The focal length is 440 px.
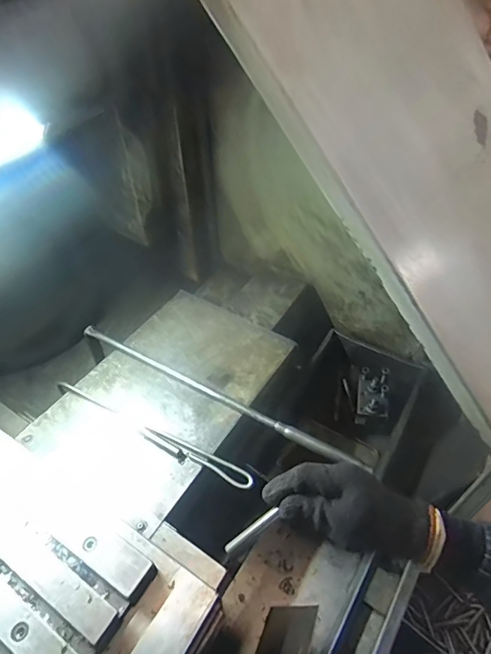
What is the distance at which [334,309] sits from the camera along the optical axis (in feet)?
3.476

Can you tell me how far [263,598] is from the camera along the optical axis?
0.772 meters

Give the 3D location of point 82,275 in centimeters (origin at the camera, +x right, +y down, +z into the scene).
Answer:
(-41.1, -13.1, 111.1)

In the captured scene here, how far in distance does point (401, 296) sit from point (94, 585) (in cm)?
46.3

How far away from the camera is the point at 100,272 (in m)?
1.116

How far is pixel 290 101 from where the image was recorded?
32.1cm

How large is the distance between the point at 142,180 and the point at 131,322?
428 mm

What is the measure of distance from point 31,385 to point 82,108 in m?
0.677

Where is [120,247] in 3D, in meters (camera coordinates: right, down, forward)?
(-0.307, -0.195, 1.079)

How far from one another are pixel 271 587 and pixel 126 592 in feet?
1.249

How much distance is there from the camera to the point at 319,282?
1035 mm

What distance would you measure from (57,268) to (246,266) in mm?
467

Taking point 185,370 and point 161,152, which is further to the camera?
point 161,152

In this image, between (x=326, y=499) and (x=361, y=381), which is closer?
(x=326, y=499)

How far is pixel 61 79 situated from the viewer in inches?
28.98

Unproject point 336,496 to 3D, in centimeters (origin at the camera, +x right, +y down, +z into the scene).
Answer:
(8.9, 16.4, 42.6)

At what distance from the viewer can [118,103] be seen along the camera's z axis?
0.782 m

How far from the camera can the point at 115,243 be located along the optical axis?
1.068 metres

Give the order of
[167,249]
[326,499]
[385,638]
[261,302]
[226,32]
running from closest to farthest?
[226,32] < [326,499] < [385,638] < [261,302] < [167,249]

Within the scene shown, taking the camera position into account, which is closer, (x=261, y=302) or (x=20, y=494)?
(x=20, y=494)

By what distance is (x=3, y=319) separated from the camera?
3.561ft

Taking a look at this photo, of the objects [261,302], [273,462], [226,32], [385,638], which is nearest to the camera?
[226,32]

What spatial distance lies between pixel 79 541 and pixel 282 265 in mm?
730
